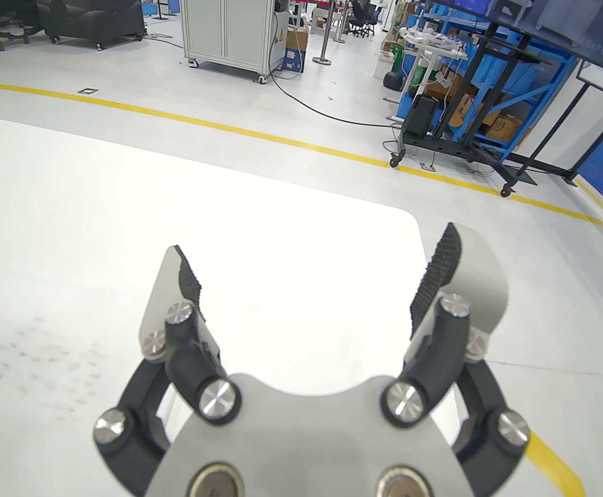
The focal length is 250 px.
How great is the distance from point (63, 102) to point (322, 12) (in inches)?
176.96

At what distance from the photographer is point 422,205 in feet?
5.449

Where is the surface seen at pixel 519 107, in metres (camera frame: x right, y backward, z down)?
(2.025, -2.119, -1.299)

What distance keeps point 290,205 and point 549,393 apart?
134.2 centimetres

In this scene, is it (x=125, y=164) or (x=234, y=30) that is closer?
(x=125, y=164)

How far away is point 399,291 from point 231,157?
5.345 feet

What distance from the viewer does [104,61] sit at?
2505 mm

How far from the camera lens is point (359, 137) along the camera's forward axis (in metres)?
2.218

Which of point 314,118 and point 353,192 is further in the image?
point 314,118

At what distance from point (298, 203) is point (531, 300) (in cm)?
151.5

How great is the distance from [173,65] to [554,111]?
3925 mm

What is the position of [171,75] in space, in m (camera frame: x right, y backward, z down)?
(-1.390, -2.484, -1.842)

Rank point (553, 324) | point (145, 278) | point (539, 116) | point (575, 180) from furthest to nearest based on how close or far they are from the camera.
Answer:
point (575, 180) > point (539, 116) > point (553, 324) > point (145, 278)

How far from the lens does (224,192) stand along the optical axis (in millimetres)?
396

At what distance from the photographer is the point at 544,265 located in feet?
4.819

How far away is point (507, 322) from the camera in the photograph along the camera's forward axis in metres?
1.163

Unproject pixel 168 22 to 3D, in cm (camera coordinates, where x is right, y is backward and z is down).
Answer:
(-249.3, -416.7, -421.0)

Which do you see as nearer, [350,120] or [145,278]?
[145,278]

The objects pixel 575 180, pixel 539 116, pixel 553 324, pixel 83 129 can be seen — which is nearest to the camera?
pixel 553 324

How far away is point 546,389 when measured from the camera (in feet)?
3.224

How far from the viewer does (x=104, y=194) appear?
35.4 cm

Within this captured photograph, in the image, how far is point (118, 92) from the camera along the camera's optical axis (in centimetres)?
206.4

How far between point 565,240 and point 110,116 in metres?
3.475
